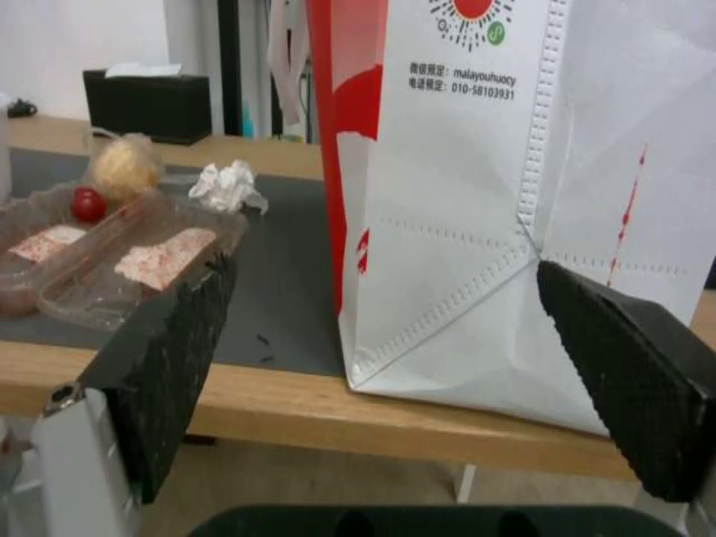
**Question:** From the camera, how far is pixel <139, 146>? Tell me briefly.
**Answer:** The photo places pixel <139, 146> at a depth of 49.5 centimetres.

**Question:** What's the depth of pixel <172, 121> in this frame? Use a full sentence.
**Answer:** From the viewpoint of this photo, pixel <172, 121> is 75.2 centimetres away.

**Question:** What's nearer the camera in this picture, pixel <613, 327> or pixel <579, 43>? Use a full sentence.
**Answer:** Comparing how far pixel <613, 327> and pixel <579, 43> are from the camera, the nearer is pixel <613, 327>.

